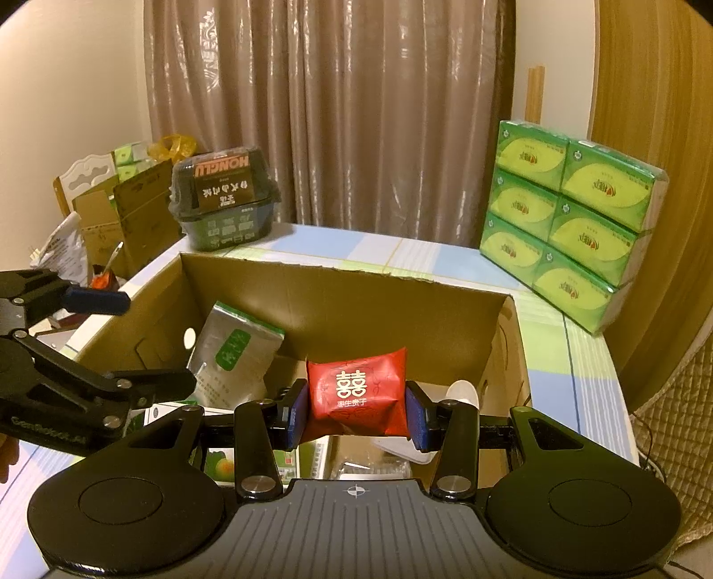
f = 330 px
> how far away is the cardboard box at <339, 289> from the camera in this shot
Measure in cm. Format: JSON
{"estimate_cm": 30.8}
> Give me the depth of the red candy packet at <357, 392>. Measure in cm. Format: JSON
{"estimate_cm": 12.5}
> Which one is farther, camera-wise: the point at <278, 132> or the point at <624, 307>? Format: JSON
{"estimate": "point at <278, 132>"}
